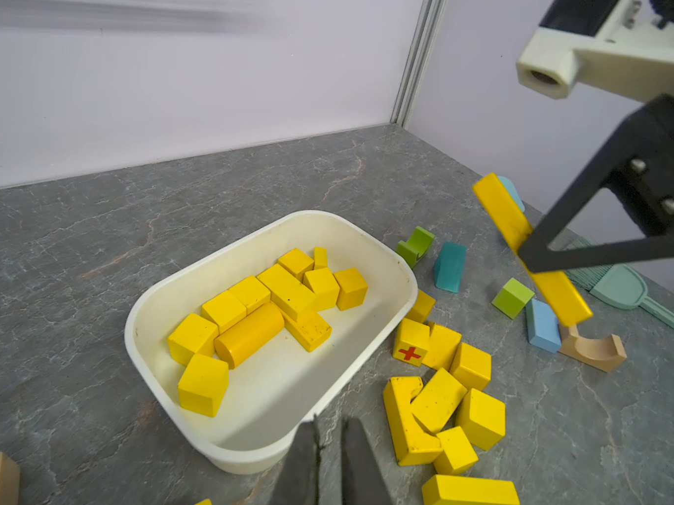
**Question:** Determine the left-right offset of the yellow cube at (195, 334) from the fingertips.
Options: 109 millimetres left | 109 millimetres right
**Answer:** 109 millimetres left

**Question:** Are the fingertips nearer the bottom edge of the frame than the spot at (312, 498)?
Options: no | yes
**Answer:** no

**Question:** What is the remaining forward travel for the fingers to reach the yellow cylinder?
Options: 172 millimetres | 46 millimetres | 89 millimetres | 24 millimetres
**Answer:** 172 millimetres

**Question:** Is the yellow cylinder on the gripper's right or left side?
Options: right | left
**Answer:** left

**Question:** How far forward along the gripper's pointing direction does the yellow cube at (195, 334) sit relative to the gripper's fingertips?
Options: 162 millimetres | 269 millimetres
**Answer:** 162 millimetres

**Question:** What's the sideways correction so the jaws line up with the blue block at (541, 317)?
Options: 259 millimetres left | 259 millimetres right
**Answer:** 259 millimetres right

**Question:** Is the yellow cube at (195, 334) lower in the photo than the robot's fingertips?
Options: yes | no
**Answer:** no

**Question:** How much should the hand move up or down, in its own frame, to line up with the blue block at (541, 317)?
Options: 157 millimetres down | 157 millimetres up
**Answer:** 157 millimetres down

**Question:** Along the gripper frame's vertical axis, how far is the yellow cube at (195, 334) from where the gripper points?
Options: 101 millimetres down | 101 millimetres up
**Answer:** 101 millimetres down

